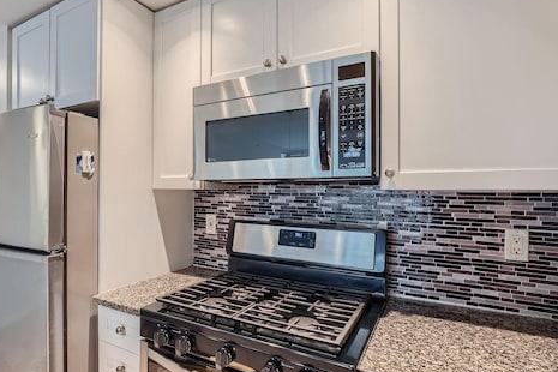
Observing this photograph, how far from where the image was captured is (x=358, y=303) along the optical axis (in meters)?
1.32

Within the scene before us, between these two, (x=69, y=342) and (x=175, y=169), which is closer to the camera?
(x=69, y=342)

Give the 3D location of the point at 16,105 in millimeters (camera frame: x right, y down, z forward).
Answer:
(-1446, -444, 1770)

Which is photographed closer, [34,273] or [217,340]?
[217,340]

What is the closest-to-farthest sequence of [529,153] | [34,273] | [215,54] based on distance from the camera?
[529,153] < [34,273] < [215,54]

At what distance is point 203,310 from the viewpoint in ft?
3.88

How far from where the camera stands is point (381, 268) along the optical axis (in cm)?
143

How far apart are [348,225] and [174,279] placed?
3.03 feet

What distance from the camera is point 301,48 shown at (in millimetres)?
1388

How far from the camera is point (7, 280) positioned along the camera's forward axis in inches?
54.9

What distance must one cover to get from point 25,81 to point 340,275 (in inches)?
74.4

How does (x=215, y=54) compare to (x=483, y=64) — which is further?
(x=215, y=54)

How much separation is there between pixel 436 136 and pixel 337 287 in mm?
737

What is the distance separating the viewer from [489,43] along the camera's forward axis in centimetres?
112

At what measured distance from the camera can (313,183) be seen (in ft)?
5.25

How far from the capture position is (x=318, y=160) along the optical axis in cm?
126

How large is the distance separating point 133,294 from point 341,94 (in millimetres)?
1207

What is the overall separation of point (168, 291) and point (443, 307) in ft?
3.84

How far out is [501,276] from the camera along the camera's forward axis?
1.34 meters

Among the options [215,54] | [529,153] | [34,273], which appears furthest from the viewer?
[215,54]

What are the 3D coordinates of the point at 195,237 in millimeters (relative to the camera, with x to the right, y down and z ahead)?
(-511, 309, 1994)

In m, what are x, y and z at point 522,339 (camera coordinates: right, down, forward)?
(0.76, 0.48, 1.11)

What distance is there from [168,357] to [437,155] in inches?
46.4
